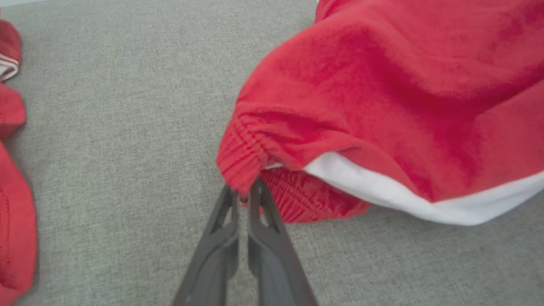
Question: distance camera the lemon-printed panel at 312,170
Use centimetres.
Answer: Lemon-printed panel not visible

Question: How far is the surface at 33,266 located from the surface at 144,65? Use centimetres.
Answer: ~13.4 centimeters

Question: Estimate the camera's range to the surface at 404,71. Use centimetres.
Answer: ~12.1 centimeters

